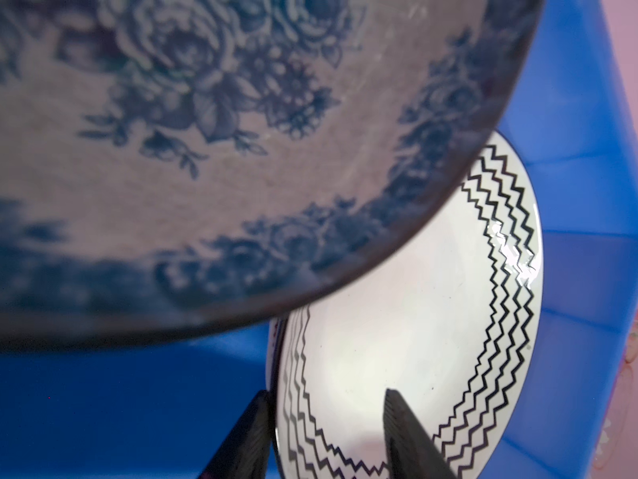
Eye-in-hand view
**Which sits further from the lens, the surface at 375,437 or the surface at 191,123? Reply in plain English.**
In this photo, of the surface at 191,123 and the surface at 375,437, the more distant one is the surface at 375,437.

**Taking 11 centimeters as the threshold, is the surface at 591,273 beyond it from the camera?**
Yes

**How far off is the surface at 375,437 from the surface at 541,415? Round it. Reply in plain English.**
Measured in 3D, the distance from the surface at 541,415 to the surface at 375,437 is 13 centimeters.

